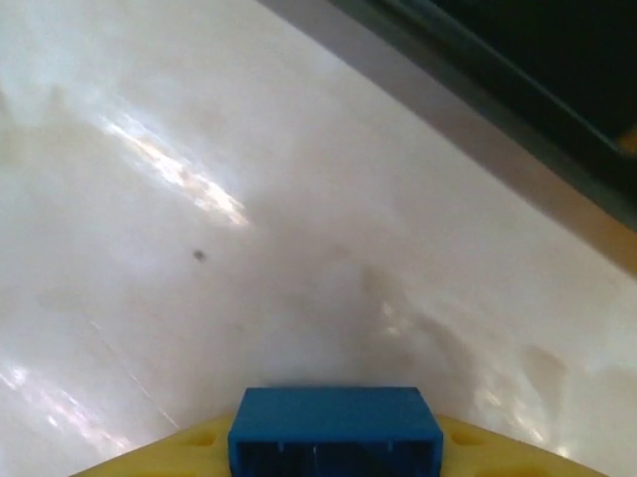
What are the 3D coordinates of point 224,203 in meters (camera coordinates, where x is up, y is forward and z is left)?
(0.007, 0.095, 0.018)

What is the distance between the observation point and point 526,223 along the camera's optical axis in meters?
0.095

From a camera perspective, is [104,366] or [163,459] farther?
[104,366]

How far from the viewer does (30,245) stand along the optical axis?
0.095 meters

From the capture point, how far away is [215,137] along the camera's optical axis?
95 millimetres

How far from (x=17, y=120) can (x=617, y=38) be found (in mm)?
101

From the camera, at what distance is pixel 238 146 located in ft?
0.312

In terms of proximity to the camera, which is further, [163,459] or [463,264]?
[463,264]

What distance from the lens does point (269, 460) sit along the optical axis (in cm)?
7.2

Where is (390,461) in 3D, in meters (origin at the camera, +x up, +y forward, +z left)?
(-0.034, 0.072, -0.011)

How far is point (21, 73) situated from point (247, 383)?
75 mm

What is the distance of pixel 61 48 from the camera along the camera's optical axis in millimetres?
95

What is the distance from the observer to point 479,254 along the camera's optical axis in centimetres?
9.5

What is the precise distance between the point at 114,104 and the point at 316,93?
0.039 m

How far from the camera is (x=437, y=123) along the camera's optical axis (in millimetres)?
95

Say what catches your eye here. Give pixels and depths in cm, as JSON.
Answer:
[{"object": "blue brick", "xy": [335, 433], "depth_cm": 6.9}]

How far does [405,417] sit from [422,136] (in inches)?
2.06
